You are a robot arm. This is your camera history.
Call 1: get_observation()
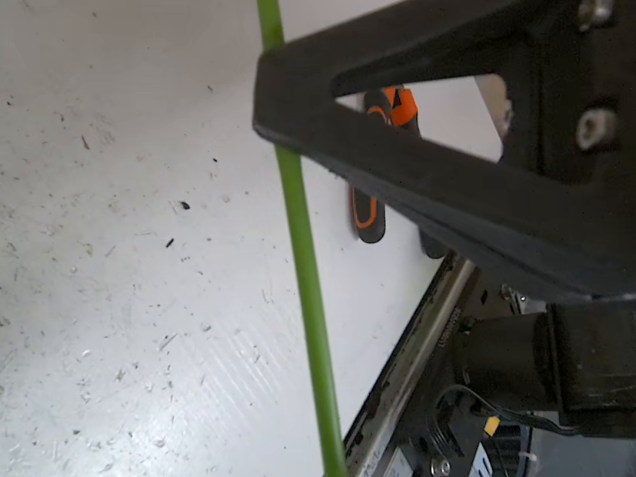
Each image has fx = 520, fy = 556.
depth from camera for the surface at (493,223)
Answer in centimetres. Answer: 8.4 cm or so.
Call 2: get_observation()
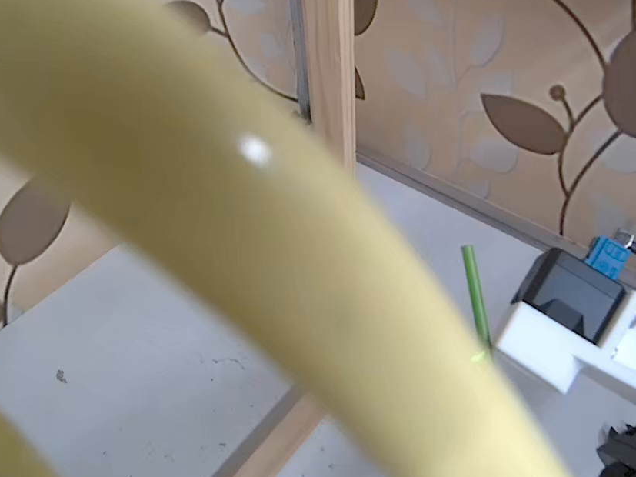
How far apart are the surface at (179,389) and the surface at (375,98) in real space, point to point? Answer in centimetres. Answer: Straight line: 47.8 cm.
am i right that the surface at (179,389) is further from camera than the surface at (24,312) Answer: no
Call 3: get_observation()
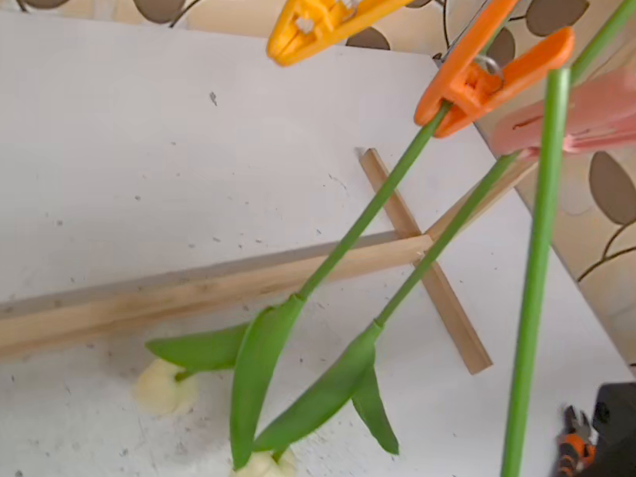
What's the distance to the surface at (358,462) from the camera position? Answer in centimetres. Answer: 43.5 cm, roughly.
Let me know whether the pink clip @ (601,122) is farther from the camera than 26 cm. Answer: no
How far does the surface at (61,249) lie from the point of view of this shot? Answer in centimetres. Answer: Its depth is about 41.5 cm.
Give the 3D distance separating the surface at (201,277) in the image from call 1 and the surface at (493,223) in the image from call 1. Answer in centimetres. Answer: Around 18.0 cm, point to point.
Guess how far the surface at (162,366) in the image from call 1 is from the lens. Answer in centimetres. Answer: Estimated at 22.0 cm.
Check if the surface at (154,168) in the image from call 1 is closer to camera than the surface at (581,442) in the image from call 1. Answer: yes
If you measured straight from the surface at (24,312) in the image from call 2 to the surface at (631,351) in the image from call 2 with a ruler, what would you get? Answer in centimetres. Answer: The distance is about 59.4 cm.
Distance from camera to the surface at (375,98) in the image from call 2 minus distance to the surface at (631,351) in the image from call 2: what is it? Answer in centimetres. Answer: Around 56.7 cm deeper.
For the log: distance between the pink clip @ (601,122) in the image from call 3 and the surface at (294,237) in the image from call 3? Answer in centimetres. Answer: 37.9 cm or so.
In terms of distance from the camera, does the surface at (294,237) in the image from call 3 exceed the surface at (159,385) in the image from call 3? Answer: yes
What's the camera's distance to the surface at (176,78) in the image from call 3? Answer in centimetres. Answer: 57.3 cm.
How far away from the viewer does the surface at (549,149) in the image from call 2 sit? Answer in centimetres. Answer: Looks like 61.9 cm.
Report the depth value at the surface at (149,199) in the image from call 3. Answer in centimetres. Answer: 47.8 cm, roughly.
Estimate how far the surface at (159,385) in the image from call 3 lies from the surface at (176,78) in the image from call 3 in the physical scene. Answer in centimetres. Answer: ~33.0 cm
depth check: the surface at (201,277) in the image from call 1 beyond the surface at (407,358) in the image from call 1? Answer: no
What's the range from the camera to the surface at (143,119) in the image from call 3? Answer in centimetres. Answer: It's about 52.3 cm away.
